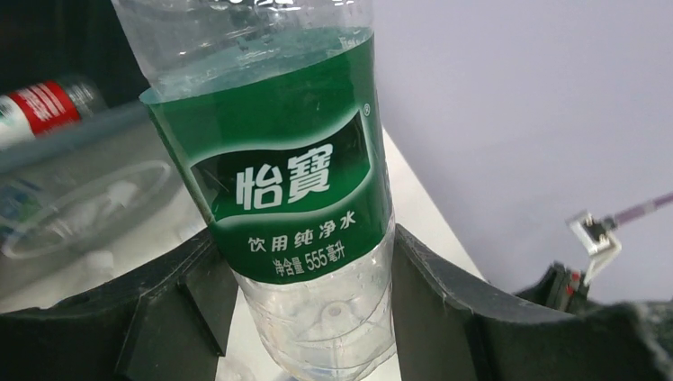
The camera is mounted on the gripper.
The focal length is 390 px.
(1) Which one is deeper in the image, the spot at pixel (341, 194) or the spot at pixel (302, 325)?
Solution: The spot at pixel (302, 325)
(2) Which one is more in the foreground, the spot at pixel (244, 327) or the spot at pixel (329, 288)?
Solution: The spot at pixel (329, 288)
(3) Let me know the depth of the spot at pixel (331, 366).
Solution: About 12.9 cm
(4) How far is the spot at pixel (254, 250) from me, looking through this camera?
Solution: About 10.1 cm
(5) What's the camera depth reading for the spot at pixel (668, 21)?
Solution: About 52.4 cm
